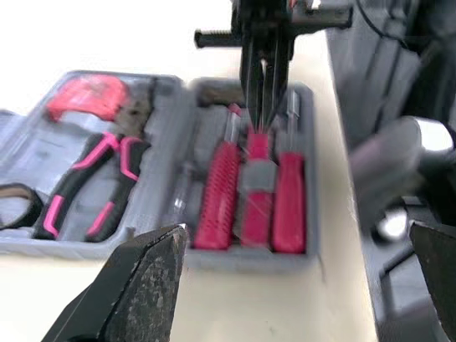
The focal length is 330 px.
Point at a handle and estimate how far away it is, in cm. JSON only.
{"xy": [289, 212], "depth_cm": 22.7}
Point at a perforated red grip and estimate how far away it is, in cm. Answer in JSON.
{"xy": [212, 236], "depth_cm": 21.0}
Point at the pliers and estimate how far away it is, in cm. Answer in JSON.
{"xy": [127, 142], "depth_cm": 26.2}
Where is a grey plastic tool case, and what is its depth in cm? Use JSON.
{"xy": [43, 148], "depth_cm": 26.1}
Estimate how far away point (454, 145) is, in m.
0.372
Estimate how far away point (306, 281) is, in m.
0.212
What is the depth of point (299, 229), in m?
0.220
